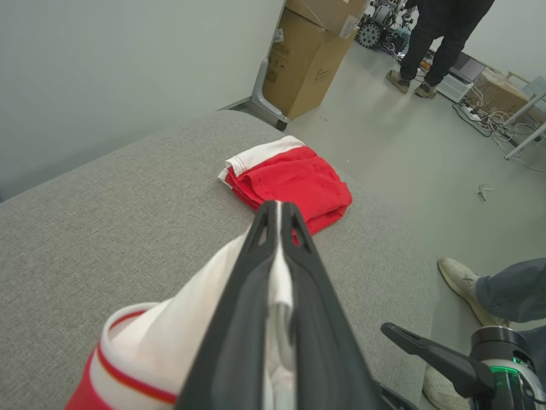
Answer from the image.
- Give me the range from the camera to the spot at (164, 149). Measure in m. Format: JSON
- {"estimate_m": 0.395}
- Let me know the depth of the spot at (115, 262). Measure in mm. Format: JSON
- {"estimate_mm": 269}
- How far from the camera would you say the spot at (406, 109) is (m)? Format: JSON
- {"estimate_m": 1.943}
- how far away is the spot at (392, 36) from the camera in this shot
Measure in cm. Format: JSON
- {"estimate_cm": 256.5}
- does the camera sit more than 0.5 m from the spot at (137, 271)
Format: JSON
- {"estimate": false}
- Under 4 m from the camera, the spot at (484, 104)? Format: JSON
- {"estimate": true}
